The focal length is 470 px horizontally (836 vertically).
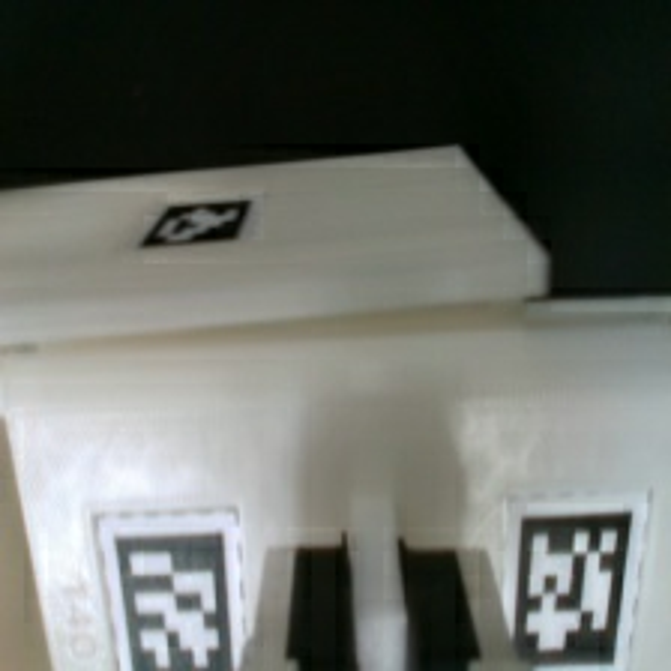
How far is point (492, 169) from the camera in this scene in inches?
5.11

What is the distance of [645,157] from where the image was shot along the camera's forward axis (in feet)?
0.423

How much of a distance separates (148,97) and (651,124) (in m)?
0.135

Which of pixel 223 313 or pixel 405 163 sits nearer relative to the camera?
pixel 223 313

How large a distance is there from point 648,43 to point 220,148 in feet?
0.374

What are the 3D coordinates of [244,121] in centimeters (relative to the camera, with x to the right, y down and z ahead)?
(-2.6, -3.2, 12.7)

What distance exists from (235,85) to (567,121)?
0.089 m

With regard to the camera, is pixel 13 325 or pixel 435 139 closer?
pixel 13 325

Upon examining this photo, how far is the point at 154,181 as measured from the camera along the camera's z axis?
0.128m

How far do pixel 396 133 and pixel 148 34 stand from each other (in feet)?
0.218

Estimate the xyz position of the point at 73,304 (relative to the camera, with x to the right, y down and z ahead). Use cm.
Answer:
(-4.3, -0.2, 7.6)

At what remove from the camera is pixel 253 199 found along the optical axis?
11.0 cm

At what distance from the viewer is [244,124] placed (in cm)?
12.8

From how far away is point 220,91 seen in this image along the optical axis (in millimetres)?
126

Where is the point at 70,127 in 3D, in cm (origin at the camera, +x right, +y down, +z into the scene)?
(-7.3, -3.1, 12.8)

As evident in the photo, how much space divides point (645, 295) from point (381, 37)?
8.7 centimetres

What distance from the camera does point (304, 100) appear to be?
126mm

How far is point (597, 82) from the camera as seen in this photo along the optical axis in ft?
0.411

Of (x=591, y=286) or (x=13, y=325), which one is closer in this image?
(x=13, y=325)

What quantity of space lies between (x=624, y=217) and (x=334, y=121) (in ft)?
0.270

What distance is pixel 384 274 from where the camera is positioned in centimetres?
7.7
